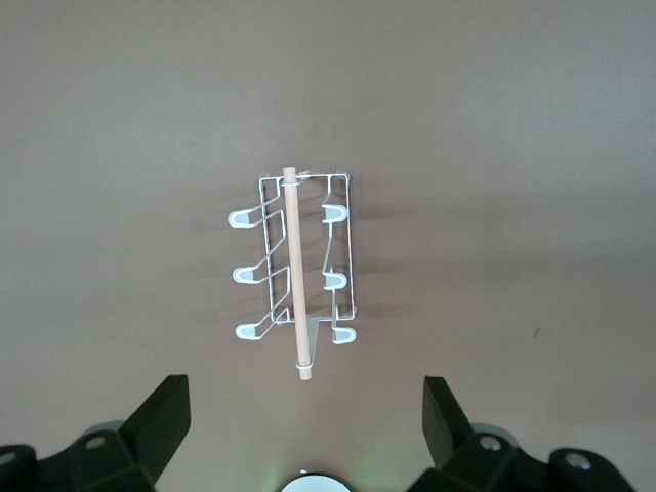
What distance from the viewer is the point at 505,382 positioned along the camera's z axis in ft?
2.17

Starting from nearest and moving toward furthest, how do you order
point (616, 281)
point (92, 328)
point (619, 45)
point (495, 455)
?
point (495, 455), point (619, 45), point (616, 281), point (92, 328)

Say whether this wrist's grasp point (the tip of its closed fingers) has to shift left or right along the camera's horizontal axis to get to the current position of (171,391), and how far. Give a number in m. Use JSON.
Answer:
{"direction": "left", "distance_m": 0.044}

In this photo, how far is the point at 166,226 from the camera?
622 mm

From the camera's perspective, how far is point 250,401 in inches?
26.89

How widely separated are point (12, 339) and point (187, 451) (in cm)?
35.4

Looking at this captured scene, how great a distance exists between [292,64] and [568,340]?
2.003 ft

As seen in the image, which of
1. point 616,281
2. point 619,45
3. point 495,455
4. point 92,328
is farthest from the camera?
point 92,328

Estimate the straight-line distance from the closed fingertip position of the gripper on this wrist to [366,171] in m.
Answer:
0.47

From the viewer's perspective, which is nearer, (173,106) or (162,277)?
(173,106)

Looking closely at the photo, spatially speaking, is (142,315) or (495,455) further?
(142,315)

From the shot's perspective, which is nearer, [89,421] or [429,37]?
[429,37]

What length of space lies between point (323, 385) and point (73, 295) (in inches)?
17.38

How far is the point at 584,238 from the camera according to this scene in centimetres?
60.7

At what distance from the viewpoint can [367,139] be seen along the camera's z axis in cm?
58.6

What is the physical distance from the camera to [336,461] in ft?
2.31

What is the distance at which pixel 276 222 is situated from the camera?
2.013 ft

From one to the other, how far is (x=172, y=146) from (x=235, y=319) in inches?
11.32

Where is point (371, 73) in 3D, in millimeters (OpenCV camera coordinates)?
(58, -253, 566)

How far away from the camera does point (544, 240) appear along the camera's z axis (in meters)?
0.61

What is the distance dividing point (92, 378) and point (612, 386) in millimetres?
883

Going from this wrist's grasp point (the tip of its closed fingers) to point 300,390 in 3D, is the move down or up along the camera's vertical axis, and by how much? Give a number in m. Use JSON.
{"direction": "down", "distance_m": 0.176}

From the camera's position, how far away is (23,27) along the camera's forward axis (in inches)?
22.32

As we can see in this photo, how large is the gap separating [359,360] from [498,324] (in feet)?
0.77

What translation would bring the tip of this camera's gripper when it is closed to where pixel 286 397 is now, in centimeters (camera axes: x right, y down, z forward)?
(-6.6, 18.9, 51.5)

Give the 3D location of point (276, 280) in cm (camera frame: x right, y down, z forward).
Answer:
(-8.8, 4.8, 63.4)

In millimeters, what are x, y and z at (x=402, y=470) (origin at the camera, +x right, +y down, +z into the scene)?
(127, 394, 704)
